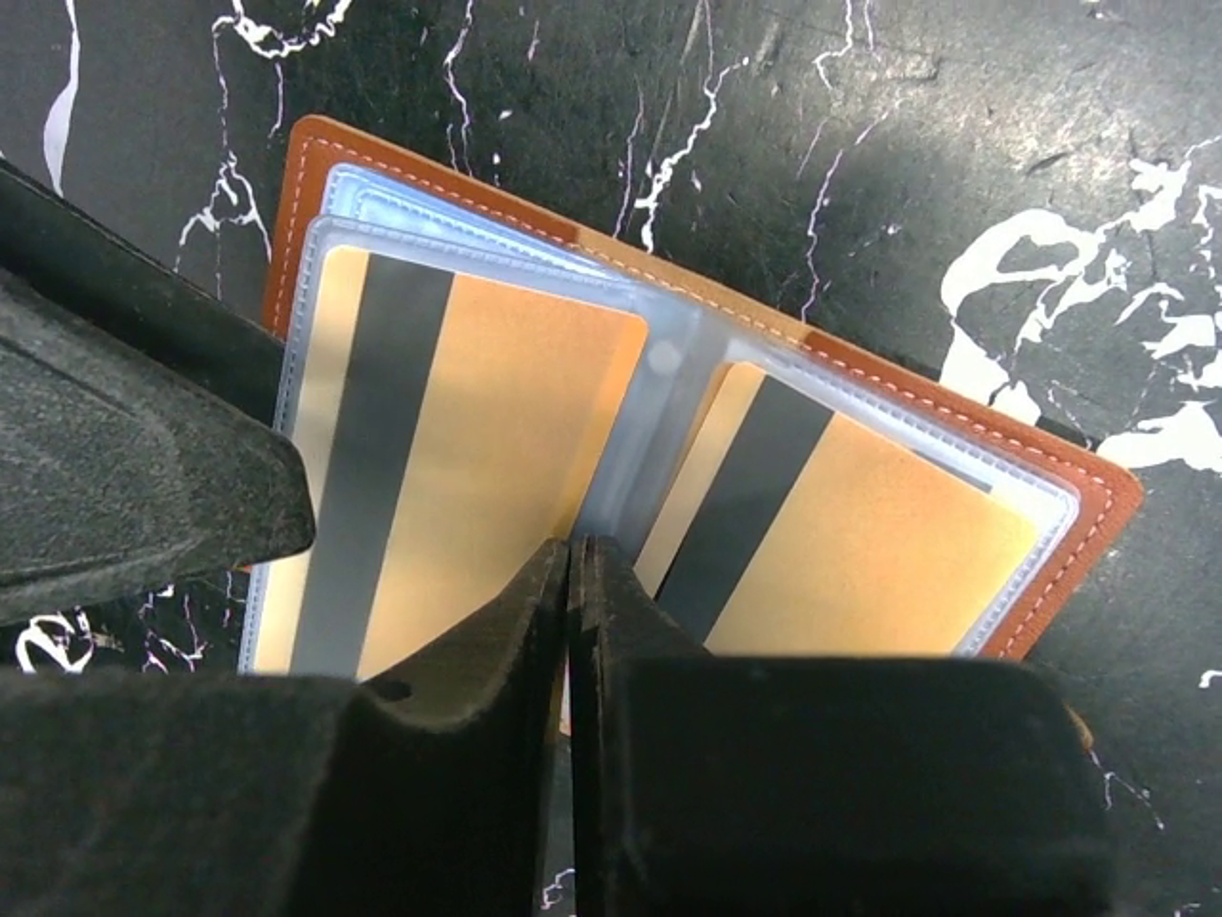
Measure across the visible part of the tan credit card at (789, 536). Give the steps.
Physical size: about 5.5 cm
Endpoints: (676, 478), (967, 629)
Size in pixels = sqrt((967 - 676)^2 + (629 - 478)^2) = 328 px
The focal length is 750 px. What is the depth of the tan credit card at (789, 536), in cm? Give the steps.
Distance = focal length * physical size / size in pixels = 750 * 5.5 / 328 = 12.6 cm
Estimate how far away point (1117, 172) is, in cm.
10.9
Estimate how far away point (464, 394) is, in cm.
14.0
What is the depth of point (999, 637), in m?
0.127
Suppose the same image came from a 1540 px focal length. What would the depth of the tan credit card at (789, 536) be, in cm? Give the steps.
Distance = focal length * physical size / size in pixels = 1540 * 5.5 / 328 = 25.8 cm
